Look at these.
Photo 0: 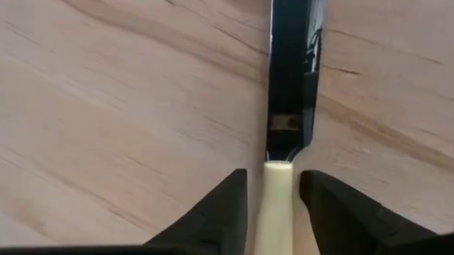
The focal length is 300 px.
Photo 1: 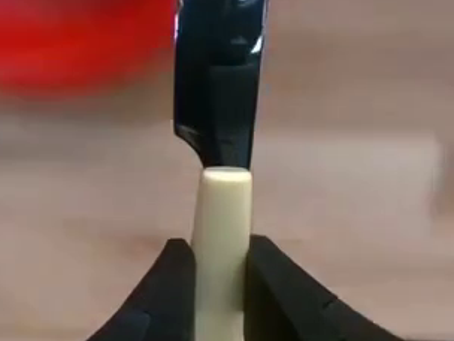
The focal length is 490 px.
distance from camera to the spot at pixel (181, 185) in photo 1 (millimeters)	180
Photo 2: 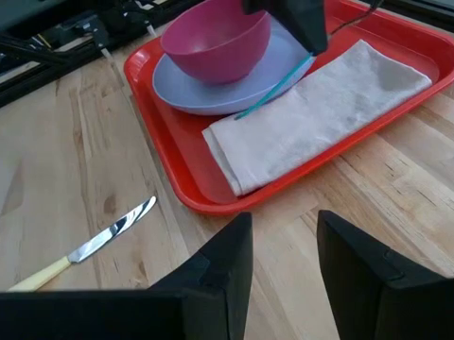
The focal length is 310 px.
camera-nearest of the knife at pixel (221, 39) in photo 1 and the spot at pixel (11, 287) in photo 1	knife at pixel (221, 39) in photo 1
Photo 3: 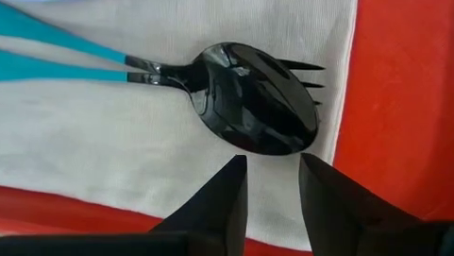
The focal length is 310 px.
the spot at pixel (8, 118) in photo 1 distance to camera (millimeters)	162
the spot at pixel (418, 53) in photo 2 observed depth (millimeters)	359
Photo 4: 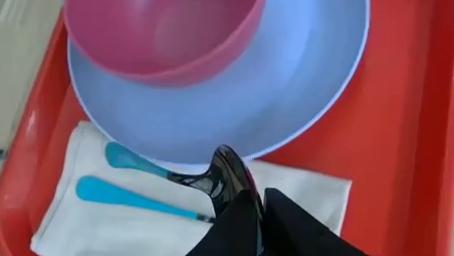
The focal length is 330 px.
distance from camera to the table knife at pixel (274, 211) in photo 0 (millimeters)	102
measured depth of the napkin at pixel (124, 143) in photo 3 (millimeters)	156
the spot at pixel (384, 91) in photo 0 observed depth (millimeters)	92
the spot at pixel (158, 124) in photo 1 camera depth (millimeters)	171
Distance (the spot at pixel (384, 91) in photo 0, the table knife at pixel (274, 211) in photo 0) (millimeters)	53
